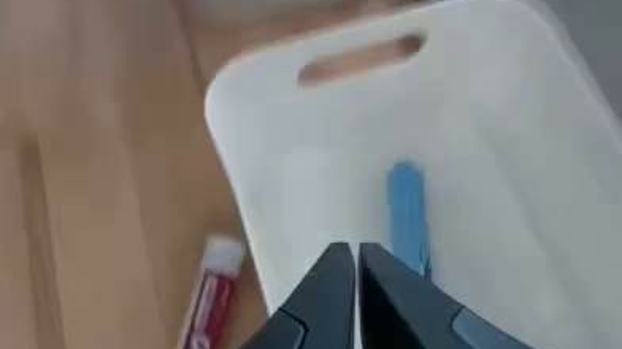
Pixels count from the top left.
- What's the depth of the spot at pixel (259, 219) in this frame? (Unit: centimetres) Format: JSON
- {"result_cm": 24.4}
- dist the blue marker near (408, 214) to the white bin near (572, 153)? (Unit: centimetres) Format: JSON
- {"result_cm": 7.4}
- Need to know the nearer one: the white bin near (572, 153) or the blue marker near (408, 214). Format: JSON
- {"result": "white bin"}
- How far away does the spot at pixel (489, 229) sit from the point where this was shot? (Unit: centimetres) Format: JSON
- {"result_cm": 24.6}
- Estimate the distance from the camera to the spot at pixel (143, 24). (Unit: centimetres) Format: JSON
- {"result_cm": 30.8}
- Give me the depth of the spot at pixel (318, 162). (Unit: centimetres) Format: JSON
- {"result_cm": 25.8}
